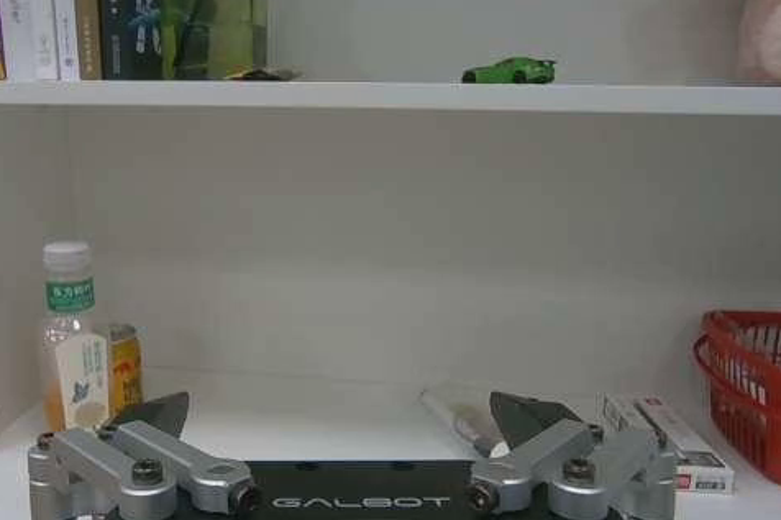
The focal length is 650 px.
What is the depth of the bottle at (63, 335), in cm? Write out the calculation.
Actual size: about 5.3 cm
Edges: (41, 337), (102, 334)
Size in pixels = sqrt((102 - 41)^2 + (337 - 334)^2) = 61 px
Distance from the camera = focal length * actual size / size in pixels = 650 * 5.3 / 61 = 56.5 cm
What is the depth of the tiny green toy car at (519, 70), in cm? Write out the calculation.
Actual size: about 7.5 cm
Edges: (466, 70), (553, 70)
Size in pixels = 553 - 466 = 87 px
Distance from the camera = focal length * actual size / size in pixels = 650 * 7.5 / 87 = 56.0 cm
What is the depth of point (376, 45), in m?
0.68
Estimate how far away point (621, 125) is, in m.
0.67
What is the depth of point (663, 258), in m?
0.69
